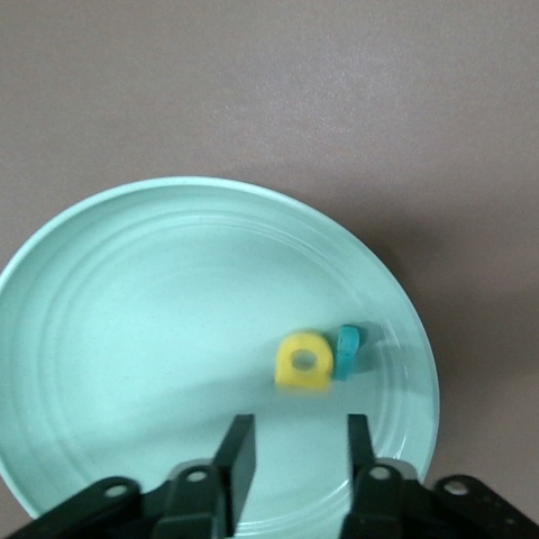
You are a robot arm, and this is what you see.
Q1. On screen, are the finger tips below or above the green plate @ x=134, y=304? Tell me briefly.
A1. The finger tips appear below the green plate @ x=134, y=304 in the image.

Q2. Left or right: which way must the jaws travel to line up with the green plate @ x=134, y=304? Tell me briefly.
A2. Going by the photo, left.

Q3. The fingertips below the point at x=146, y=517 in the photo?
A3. No.

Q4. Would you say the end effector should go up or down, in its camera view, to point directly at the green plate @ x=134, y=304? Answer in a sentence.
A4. It has to go up to point at the green plate @ x=134, y=304.

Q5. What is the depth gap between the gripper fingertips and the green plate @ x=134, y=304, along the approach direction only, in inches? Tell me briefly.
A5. The green plate @ x=134, y=304: 1.3 inches.

